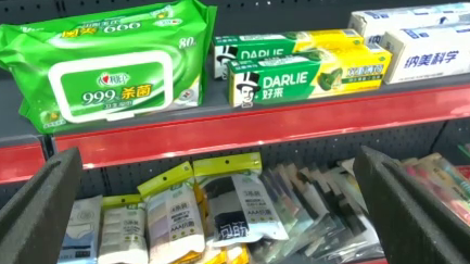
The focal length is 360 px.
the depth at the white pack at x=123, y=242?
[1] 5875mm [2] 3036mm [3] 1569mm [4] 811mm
4
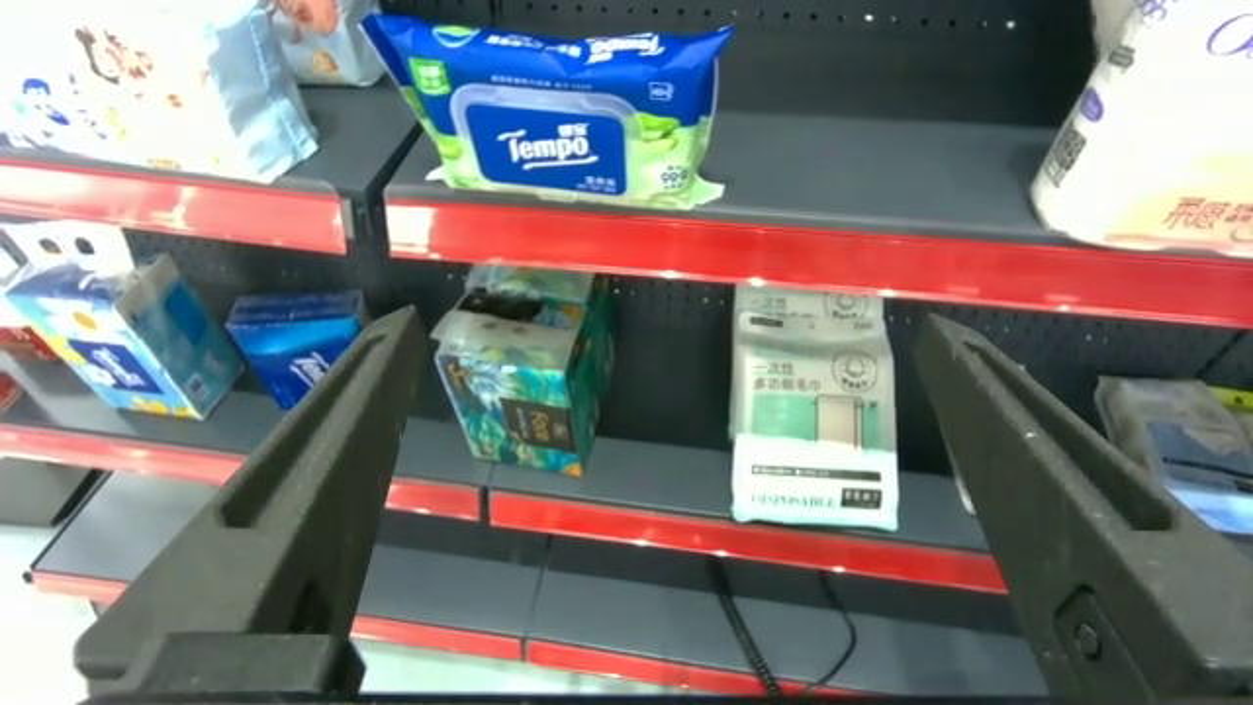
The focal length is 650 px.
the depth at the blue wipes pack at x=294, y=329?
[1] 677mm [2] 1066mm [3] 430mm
1
